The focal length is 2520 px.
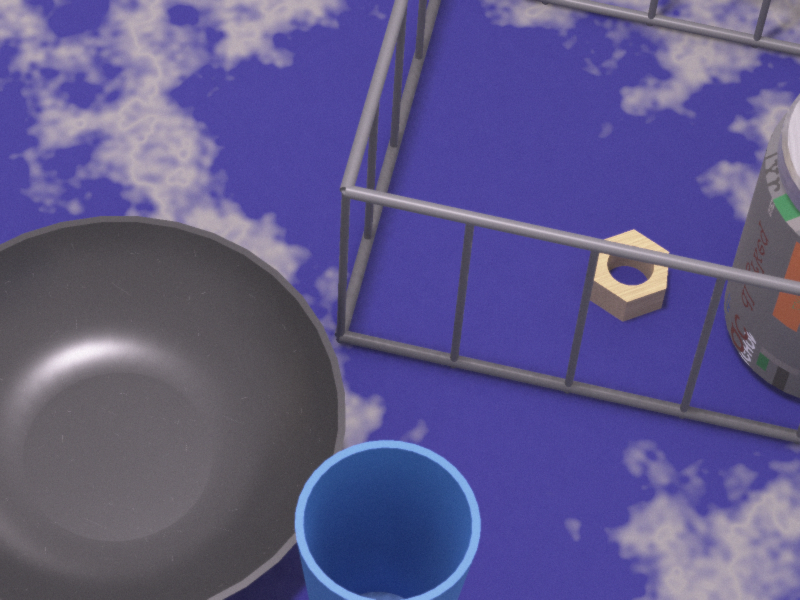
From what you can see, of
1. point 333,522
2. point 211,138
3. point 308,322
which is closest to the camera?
point 333,522

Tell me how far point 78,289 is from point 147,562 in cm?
12.5

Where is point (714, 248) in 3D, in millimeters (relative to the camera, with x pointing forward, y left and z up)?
(1109, -138, 23)

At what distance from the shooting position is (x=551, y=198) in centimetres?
111.9

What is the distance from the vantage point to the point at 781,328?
3.387 feet

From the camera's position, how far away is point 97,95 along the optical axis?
1.138 m

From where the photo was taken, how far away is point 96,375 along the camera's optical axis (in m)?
1.060

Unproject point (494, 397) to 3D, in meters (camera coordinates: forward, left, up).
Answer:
(1.067, -0.040, -0.041)

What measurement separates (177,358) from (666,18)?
0.285 meters

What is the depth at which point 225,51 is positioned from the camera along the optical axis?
45.40 inches

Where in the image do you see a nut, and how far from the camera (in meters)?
[628,295], 1.075 meters

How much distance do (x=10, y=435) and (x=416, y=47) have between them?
25.9 centimetres

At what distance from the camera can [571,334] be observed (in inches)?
42.67

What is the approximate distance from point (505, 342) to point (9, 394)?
0.211 meters

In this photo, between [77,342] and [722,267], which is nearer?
[722,267]

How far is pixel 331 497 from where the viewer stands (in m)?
0.940

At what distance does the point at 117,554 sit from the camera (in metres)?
1.018

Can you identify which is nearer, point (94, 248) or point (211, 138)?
point (94, 248)
